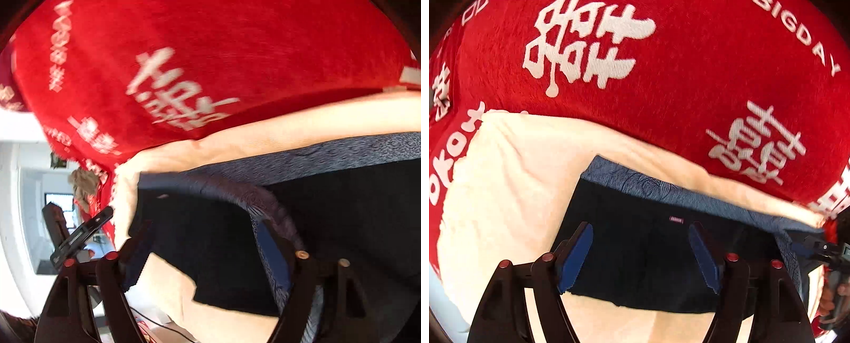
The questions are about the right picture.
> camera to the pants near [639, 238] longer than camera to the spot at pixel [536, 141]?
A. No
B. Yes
A
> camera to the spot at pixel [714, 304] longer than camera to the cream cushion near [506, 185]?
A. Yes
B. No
B
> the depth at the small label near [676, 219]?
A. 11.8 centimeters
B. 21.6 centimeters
B
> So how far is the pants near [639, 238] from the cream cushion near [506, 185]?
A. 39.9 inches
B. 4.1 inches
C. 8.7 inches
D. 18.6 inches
C
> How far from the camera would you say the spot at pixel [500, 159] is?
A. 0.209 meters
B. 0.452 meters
A
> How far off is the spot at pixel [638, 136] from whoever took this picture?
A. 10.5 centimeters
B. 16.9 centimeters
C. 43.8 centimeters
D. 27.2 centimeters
D
